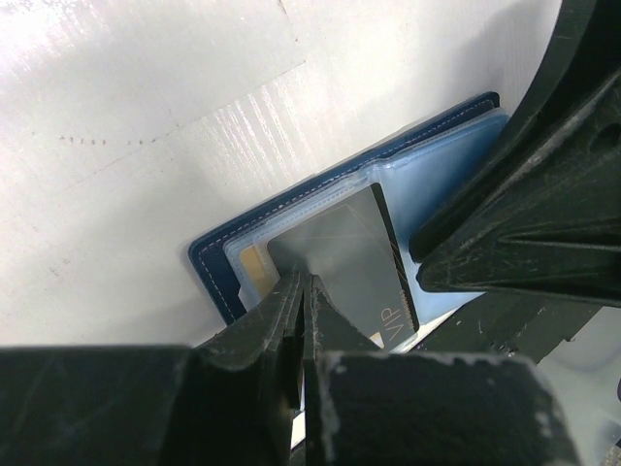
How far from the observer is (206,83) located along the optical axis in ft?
0.392

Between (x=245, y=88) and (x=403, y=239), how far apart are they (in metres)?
0.094

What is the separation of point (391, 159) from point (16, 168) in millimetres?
127

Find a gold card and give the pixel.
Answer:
(253,271)

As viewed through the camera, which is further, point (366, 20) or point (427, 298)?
point (427, 298)

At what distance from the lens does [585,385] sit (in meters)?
0.402

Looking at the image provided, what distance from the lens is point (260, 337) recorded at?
3.22 inches

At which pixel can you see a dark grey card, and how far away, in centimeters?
(349,261), 16.4 centimeters

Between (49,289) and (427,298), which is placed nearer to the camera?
(49,289)

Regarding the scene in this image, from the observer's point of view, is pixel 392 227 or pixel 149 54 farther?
pixel 392 227

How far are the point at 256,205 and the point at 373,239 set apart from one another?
0.054 m

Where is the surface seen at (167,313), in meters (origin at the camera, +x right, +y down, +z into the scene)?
(-0.055, 0.028, 0.141)

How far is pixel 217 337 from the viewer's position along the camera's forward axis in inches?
3.26

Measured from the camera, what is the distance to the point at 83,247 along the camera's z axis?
0.119m

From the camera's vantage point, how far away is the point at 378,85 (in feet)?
0.496

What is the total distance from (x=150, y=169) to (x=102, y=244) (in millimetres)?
29

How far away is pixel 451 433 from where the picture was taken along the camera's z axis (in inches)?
1.14

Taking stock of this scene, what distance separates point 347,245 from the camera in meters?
0.161

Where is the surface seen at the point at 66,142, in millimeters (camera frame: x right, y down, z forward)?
(-71, -27, 107)
